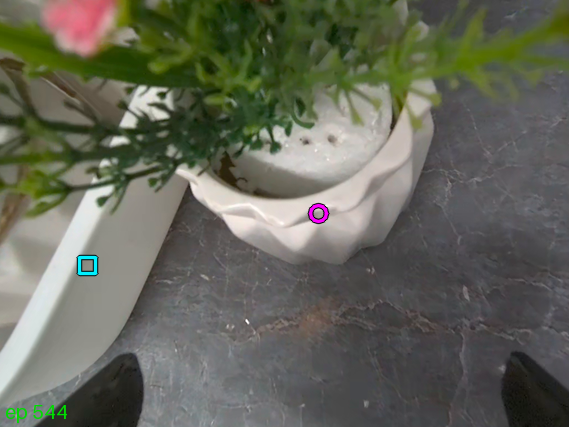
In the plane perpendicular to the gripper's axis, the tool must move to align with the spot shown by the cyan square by 0.075 m to the left and 0.012 m up.
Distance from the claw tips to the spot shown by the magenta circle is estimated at 0.041 m.
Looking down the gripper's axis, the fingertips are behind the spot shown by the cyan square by 0.029 m.
